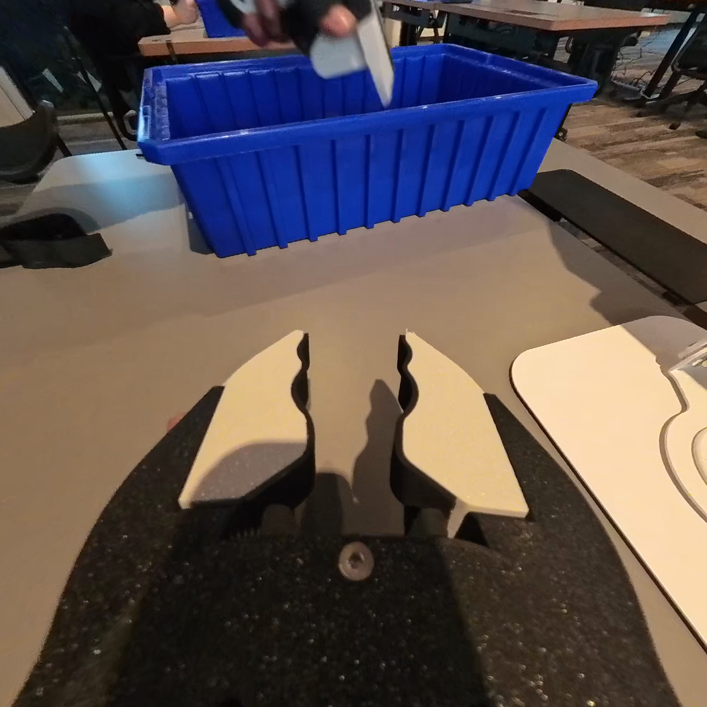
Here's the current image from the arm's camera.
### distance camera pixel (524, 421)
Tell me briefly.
That's 7.3 in.

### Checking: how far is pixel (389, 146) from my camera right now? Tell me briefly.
Its depth is about 10.5 in.

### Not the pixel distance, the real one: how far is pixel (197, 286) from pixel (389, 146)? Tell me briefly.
That's roughly 8.4 in.

